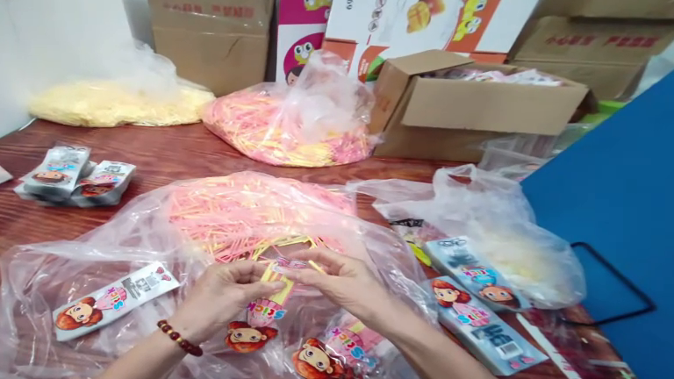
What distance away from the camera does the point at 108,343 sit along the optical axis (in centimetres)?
23.7

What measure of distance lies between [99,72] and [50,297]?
88.3 centimetres

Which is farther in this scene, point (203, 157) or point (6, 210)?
point (203, 157)

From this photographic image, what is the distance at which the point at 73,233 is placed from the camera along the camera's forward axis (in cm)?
36.6

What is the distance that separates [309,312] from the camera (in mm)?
369

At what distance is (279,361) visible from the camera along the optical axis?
28.0cm

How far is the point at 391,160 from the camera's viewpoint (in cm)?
91.0

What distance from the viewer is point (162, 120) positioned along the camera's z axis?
811mm

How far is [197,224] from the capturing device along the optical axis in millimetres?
437

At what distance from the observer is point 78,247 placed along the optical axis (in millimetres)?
294

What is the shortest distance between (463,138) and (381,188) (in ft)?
0.992

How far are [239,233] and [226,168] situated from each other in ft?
0.992

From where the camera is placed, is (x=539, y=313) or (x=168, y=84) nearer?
(x=539, y=313)

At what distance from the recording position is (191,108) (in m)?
0.885

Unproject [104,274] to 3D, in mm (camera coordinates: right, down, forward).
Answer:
(-348, 168, 318)

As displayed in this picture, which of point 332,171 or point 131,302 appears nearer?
point 131,302

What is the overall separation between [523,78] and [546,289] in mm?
642

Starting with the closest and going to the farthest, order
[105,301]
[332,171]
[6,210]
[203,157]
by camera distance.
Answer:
[105,301]
[6,210]
[203,157]
[332,171]

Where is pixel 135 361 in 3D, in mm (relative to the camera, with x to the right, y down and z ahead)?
(-150, 177, 153)

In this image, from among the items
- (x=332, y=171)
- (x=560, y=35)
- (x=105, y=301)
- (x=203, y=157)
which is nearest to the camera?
(x=105, y=301)

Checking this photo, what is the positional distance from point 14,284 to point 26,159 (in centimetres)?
47.5

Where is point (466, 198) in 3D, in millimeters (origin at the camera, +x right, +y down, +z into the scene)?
(228, 30, 613)

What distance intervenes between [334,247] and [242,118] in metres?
0.557
